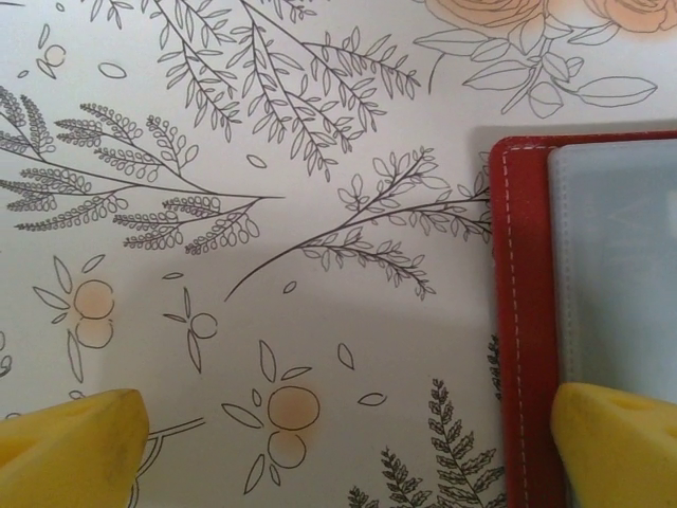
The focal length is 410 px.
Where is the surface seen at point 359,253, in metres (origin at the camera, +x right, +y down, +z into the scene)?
(0.004, 0.000, 0.105)

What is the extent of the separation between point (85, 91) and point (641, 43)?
150 mm

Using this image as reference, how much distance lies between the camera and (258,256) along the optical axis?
10.5 centimetres

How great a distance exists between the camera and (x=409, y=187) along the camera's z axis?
0.11 m

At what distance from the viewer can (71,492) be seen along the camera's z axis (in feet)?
0.23

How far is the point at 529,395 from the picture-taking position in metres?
0.10

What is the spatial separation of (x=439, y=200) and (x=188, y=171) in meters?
0.07

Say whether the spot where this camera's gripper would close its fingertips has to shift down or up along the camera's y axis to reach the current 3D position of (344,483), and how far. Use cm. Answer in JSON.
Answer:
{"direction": "down", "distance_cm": 2.1}

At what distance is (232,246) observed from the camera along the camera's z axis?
10.6 centimetres

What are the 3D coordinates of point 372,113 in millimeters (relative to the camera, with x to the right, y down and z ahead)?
(8, -37, 108)

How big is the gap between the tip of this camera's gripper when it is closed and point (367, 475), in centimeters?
2.1

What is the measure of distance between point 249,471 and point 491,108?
111mm

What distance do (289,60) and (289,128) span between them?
0.062 ft

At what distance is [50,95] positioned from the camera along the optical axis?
110mm

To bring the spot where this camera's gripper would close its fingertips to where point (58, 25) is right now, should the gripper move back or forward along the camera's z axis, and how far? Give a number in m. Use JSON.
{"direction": "forward", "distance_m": 0.018}

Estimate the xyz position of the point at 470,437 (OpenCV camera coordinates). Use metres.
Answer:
(0.031, 0.045, 0.100)

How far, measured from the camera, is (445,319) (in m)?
0.10

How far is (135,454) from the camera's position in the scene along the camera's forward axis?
9.0 centimetres

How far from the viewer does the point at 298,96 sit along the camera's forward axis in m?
0.11

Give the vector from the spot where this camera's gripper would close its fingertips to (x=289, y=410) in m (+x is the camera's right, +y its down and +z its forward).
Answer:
(-0.015, 0.004, 0.008)

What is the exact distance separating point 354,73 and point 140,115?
5.8 cm

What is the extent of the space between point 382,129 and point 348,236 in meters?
0.03
